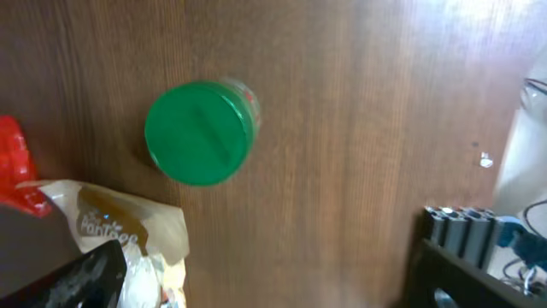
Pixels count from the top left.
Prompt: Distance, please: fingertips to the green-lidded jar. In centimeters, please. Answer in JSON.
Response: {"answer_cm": 10.2}

